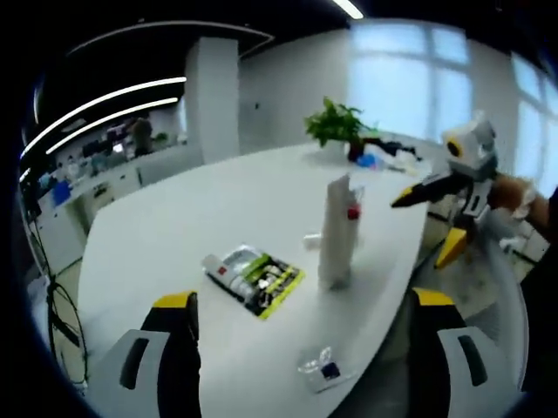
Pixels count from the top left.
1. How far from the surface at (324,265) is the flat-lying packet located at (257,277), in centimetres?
12.6 cm
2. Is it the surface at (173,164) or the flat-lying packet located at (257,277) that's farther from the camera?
the surface at (173,164)
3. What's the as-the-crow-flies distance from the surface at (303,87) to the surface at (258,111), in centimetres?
98.2 cm
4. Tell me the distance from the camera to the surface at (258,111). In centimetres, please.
287.2 cm
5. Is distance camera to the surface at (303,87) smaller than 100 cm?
no
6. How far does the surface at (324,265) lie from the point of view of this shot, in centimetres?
25.3 cm
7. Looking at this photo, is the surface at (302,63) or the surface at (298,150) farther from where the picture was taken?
the surface at (302,63)
